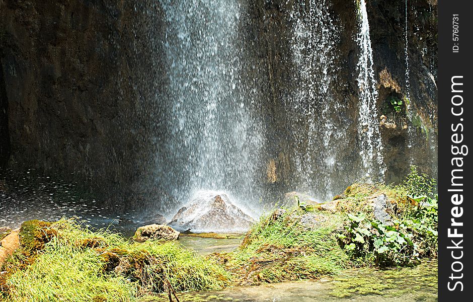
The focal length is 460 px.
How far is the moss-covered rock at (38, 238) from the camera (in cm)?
371.3
